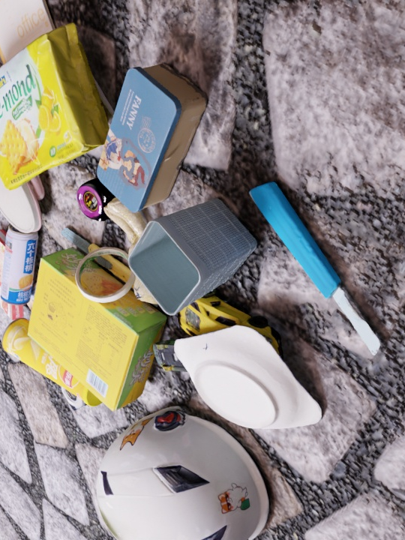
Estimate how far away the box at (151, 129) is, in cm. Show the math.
Opposite edges: (177, 71), (123, 203)
Real size: about 17.1 cm
Size in the image = sqrt((177 - 123)^2 + (203 - 71)^2) = 143 px
Focal length: about 690 px
Depth = focal length * real size / size in the image = 690 * 17.1 / 143 = 82.5 cm
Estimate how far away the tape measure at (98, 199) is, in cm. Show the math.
Opposite edges: (78, 188), (108, 218)
Real size: about 5.9 cm
Size in the image = sqrt((108 - 78)^2 + (218 - 188)^2) = 42 px
Depth = focal length * real size / size in the image = 690 * 5.9 / 42 = 96.9 cm
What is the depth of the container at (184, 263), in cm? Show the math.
Opposite edges: (145, 286), (235, 215)
Real size: about 13.4 cm
Size in the image = sqrt((235 - 145)^2 + (286 - 215)^2) = 115 px
Depth = focal length * real size / size in the image = 690 * 13.4 / 115 = 80.4 cm
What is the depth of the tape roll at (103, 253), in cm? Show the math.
Opposite edges: (74, 276), (135, 276)
Real size: about 8.6 cm
Size in the image = 135 - 74 = 61 px
Depth = focal length * real size / size in the image = 690 * 8.6 / 61 = 97.3 cm
